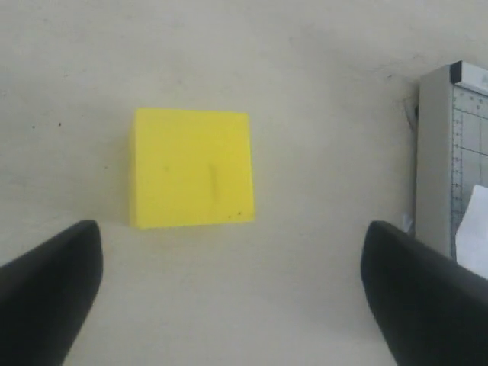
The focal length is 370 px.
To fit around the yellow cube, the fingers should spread 60 mm.
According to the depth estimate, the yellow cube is 186 mm from the camera.
